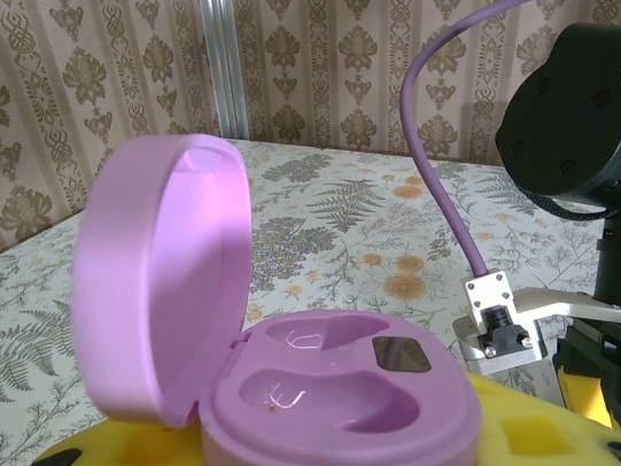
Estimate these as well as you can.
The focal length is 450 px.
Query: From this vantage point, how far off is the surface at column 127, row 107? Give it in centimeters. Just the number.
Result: 67.9
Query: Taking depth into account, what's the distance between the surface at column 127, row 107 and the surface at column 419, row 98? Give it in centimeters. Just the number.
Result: 45.6
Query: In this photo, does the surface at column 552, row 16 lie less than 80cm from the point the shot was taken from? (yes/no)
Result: yes
